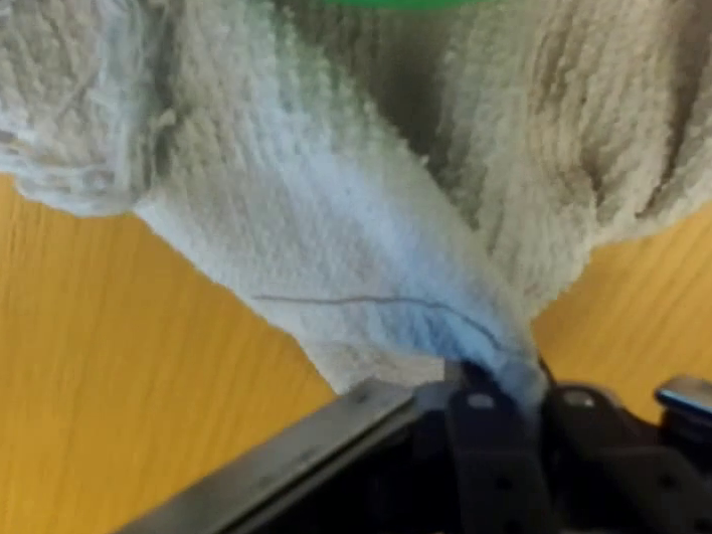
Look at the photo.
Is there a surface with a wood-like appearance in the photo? Yes, a yellowish-brown surface with a wood-like grain is visible.
From the camera's point of view, is pixel 91,472 or pixel 79,80 farther away? Pixel 91,472
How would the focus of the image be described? Somewhat soft and blurry
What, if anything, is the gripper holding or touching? The gripper is holding part of a light-coloured, textured cloth.
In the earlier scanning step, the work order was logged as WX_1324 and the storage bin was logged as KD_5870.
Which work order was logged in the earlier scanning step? WX_1324
